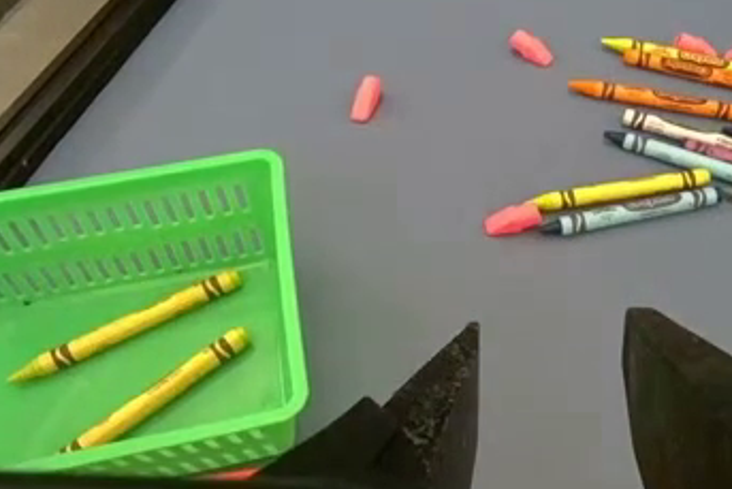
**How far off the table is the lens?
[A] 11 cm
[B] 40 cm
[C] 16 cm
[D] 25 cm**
[D] 25 cm

